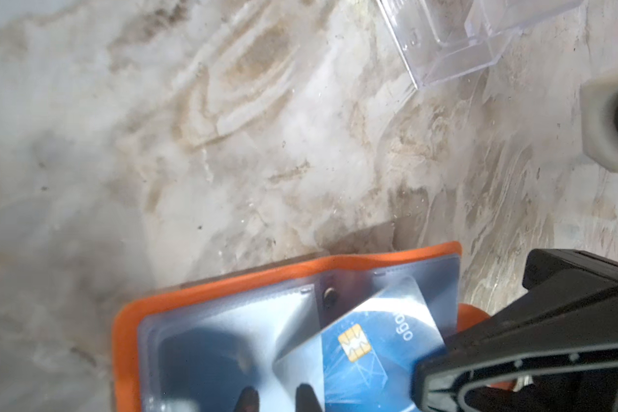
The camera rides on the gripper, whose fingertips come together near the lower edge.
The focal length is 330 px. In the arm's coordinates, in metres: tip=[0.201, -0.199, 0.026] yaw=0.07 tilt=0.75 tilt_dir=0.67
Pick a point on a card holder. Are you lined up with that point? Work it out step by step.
Card holder: pixel (124, 368)
Going straight down, the gripper lands at: (249, 389)
Offset right in the picture ≈ -0.035 m
Offset up in the picture ≈ 0.015 m
Picture right, in the arm's axes = (cos(yaw), sin(yaw)) = (cos(0.07), sin(0.07)) = (0.998, 0.070)
Picture up, in the arm's axes = (-sin(yaw), cos(yaw)) = (-0.070, 0.998)
Move = offset right * picture right + offset up * picture up = -0.035 * (0.998, 0.070) + 0.015 * (-0.070, 0.998) = (-0.036, 0.013) m
Target = tip + move = (0.201, -0.199) + (-0.036, 0.013) = (0.165, -0.186) m
Length of the move = sqrt((-0.036)^2 + 0.013^2) = 0.038 m
Lined up (within 0.02 m)? 0.038 >= 0.02, so no
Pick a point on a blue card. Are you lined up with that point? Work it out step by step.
Blue card: pixel (378, 399)
Going straight down, the gripper lands at: (249, 389)
Offset right in the picture ≈ 0.042 m
Offset up in the picture ≈ -0.010 m
Picture right, in the arm's axes = (cos(yaw), sin(yaw)) = (cos(0.07), sin(0.07)) = (0.998, 0.070)
Picture up, in the arm's axes = (-sin(yaw), cos(yaw)) = (-0.070, 0.998)
Move = offset right * picture right + offset up * picture up = 0.042 * (0.998, 0.070) + (-0.010) * (-0.070, 0.998) = (0.043, -0.007) m
Target = tip + move = (0.201, -0.199) + (0.043, -0.007) = (0.244, -0.206) m
Length of the move = sqrt(0.043^2 + (-0.007)^2) = 0.044 m
Lined up (within 0.02 m)? 0.044 >= 0.02, so no
